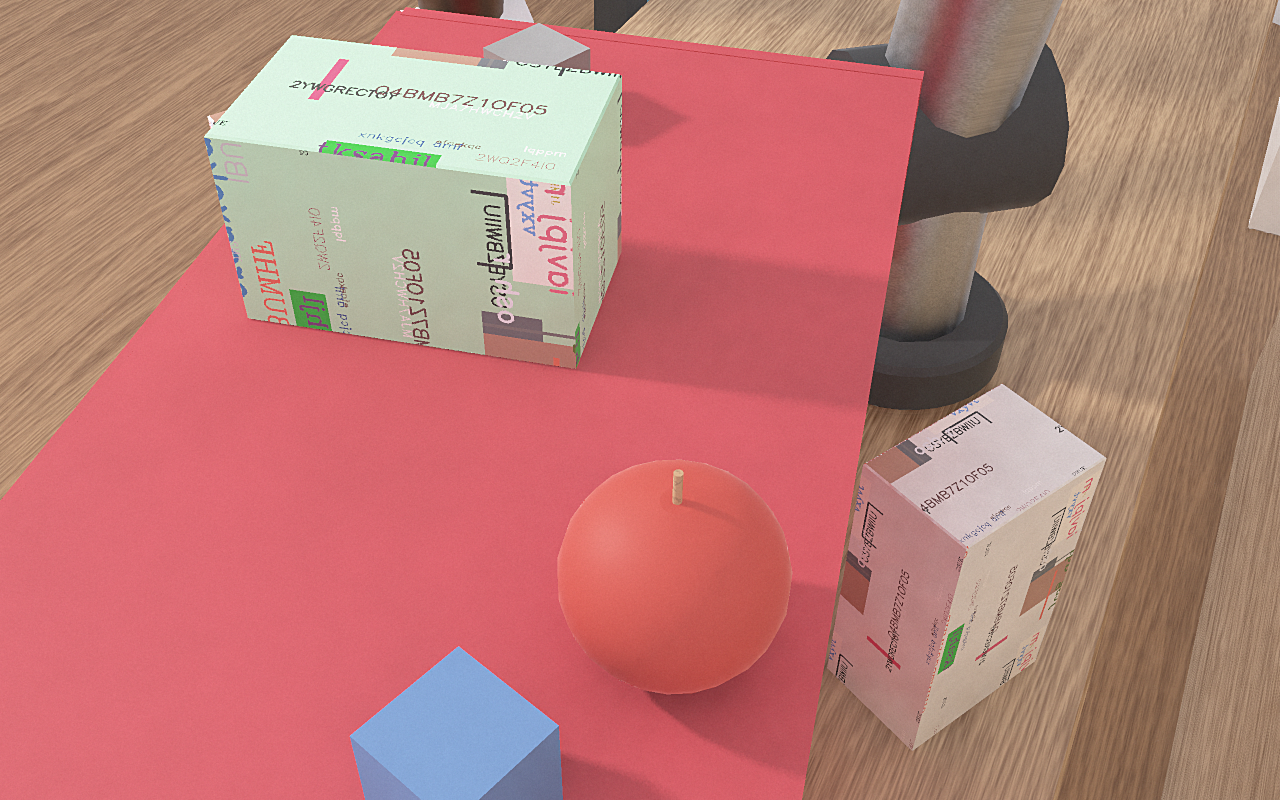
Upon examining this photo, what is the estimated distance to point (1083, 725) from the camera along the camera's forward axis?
5.228 feet

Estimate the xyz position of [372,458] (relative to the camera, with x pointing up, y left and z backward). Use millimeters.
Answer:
(-19, 85, -423)

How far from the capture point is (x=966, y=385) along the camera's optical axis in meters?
0.822

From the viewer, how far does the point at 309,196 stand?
42.9 cm

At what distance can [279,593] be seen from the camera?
38.3 centimetres

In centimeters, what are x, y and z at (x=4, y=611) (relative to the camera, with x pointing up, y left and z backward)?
(-6.0, 18.0, -37.7)

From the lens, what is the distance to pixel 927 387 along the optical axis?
0.812 m

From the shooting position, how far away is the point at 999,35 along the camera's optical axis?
2.161 feet

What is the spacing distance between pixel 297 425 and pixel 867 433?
17.93 inches

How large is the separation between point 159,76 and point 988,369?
90.94 inches

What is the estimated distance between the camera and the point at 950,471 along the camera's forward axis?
22.83 inches

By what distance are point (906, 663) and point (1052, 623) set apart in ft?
0.425

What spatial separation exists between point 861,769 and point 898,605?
93mm

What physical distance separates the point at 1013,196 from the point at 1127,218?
0.277 m

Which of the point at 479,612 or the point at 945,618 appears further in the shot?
the point at 945,618

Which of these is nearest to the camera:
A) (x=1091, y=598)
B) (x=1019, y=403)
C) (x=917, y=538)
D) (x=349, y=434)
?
(x=349, y=434)

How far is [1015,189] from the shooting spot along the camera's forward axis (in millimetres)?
747

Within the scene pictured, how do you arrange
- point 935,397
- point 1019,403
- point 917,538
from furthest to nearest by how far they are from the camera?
point 935,397, point 1019,403, point 917,538

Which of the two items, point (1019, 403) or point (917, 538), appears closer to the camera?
point (917, 538)

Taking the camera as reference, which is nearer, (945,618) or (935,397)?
(945,618)

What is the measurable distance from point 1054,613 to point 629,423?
0.373 metres

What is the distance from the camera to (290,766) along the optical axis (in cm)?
34.1

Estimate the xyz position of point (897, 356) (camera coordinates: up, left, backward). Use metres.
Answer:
(0.027, -0.157, -0.813)
